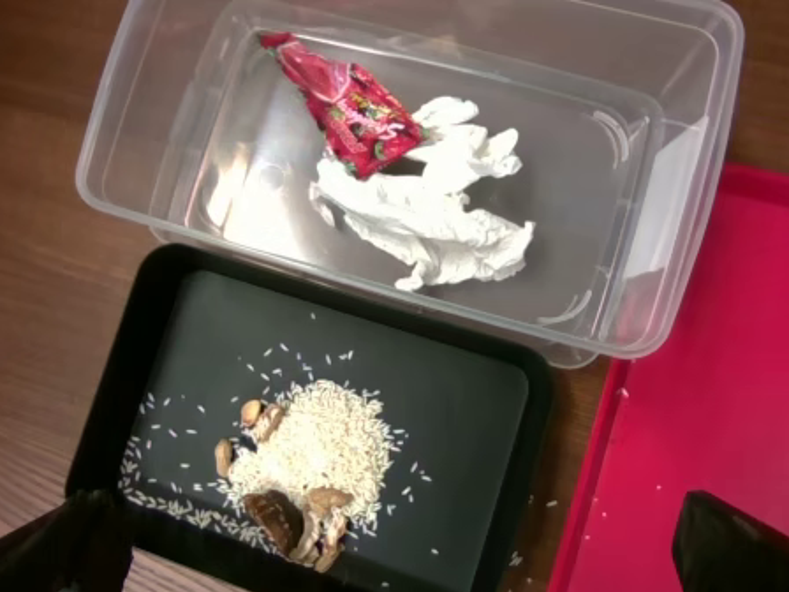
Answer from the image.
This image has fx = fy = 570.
Please estimate how far the red wrapper lies ahead of the gripper tips along its pointing axis.
a. 307 millimetres b. 77 millimetres c. 194 millimetres d. 123 millimetres
=> a
Operator question: is the black tray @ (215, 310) to the gripper's left in this view?
a. No b. Yes
=> b
Which way is the red wrapper from the fingertips, left or right, and how far? A rough figure will do.
=> Left 19 millimetres
quick one: wrist camera frame, up or down for the fingers to point at the red wrapper
a. down b. up
=> b
